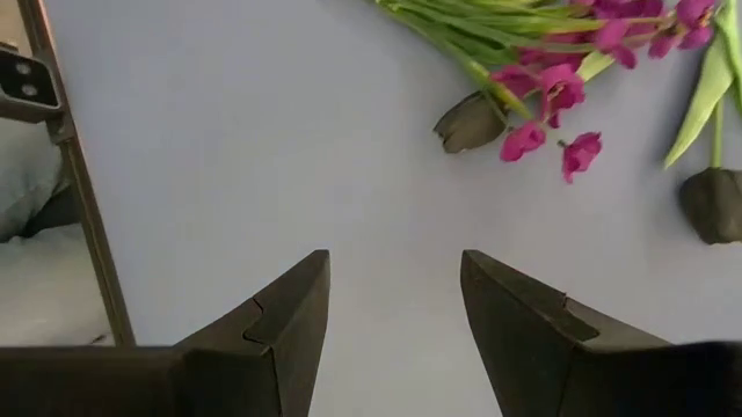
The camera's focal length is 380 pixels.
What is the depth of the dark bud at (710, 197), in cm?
22.8
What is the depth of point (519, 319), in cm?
7.6
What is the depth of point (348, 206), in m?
0.27
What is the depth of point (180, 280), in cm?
29.7
